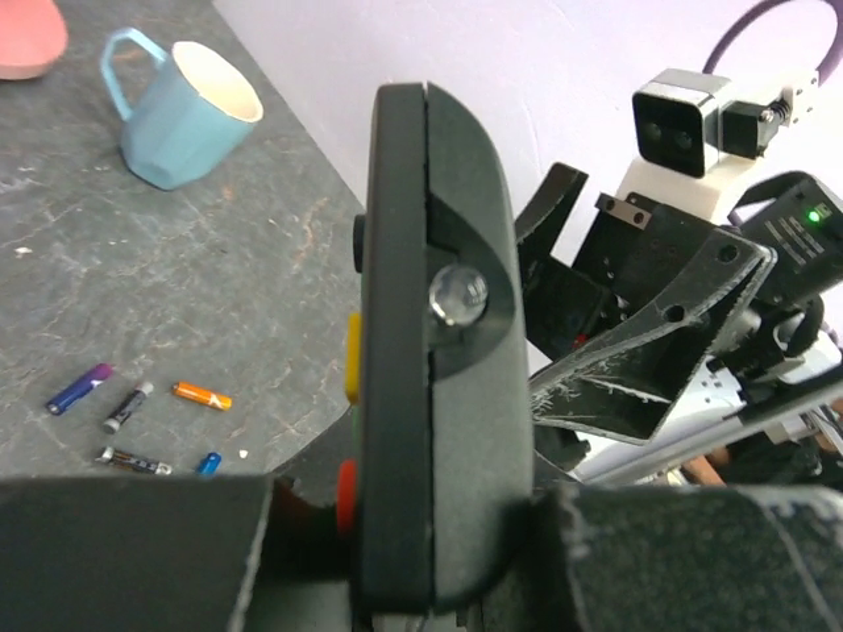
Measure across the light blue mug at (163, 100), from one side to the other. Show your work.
Real size: about 11.4 cm
Opposite edges: (120, 144), (213, 51)
Apparent size = sqrt((213 - 120)^2 + (144 - 51)^2) = 132 px
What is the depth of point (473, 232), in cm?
5.7
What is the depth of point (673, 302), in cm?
21.5
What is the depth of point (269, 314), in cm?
49.9
